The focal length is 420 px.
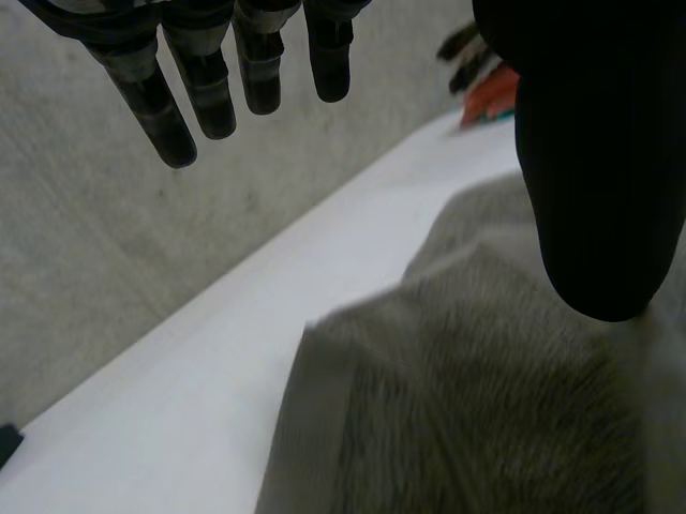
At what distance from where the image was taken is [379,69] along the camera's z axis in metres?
0.837

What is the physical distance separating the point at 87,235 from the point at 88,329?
4.92 inches

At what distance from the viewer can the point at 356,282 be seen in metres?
0.341

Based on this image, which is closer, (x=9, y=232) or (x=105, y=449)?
(x=105, y=449)

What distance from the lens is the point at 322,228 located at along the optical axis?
0.563 m

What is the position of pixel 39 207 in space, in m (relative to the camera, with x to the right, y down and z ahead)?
(-0.383, -0.067, 0.524)

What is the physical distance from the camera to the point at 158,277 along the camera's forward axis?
1.975ft

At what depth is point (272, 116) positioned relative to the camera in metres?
0.703

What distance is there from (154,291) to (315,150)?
361 mm

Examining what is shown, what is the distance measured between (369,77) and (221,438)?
2.455ft

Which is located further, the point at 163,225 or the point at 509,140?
the point at 163,225

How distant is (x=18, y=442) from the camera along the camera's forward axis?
46.1 cm

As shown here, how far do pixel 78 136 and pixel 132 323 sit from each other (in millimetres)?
260

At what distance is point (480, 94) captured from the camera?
0.575m

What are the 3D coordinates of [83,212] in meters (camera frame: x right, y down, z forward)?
(-0.344, -0.064, 0.550)

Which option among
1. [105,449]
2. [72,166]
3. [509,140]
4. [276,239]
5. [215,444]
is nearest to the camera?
[215,444]

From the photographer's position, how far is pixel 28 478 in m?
0.356

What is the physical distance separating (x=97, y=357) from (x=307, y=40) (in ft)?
2.007

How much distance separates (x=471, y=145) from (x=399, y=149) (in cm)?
29.1

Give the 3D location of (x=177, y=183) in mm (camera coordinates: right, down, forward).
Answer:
(-245, -114, 617)

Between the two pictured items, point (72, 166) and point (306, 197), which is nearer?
point (72, 166)

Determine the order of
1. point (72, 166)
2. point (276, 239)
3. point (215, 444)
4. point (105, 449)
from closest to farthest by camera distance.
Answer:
point (215, 444)
point (105, 449)
point (72, 166)
point (276, 239)

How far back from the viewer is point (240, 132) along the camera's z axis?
0.673 metres
